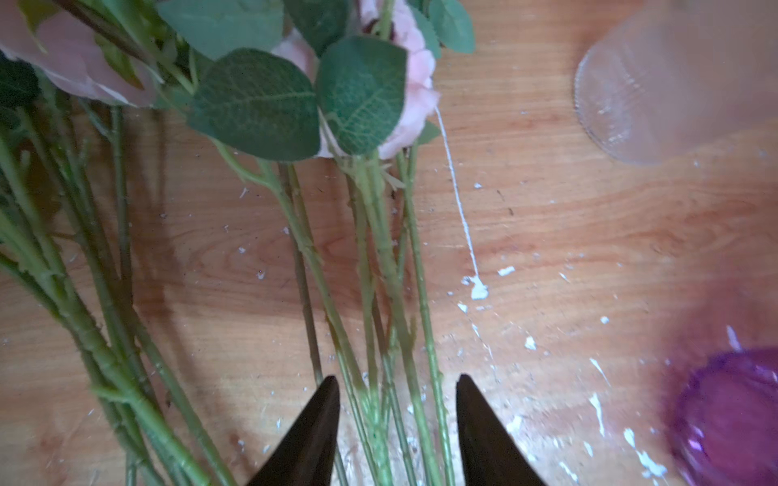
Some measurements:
What depth does the camera see the green stem at 433,368 at (millimeters)? Digits only.
Answer: 160
For the next grasp on the green stem at 433,368, shift left or shift right?
Answer: right
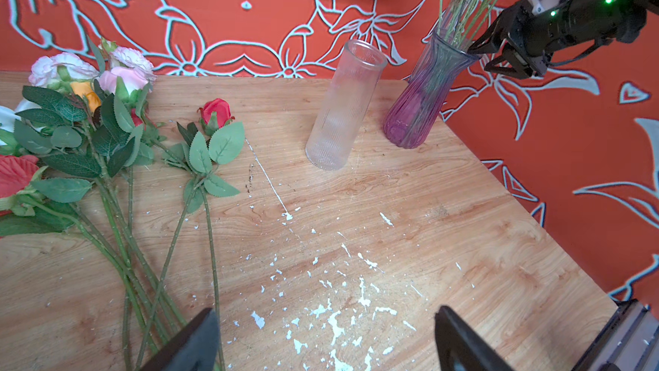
What depth does the camera see the stem at 222,369 at (millimeters)? Digits only.
Answer: 253
For the next grasp on the stem at 222,369, shift left or shift right?
Answer: left
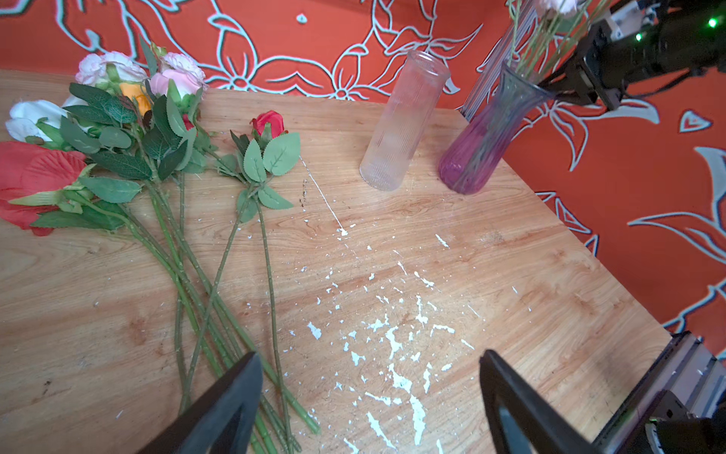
What depth does the camera see the red rose at 270,117 at (millimeters)? Digits only.
Answer: 420
For the next grasp on the red rose at 270,117, shift left or shift right?
Answer: left
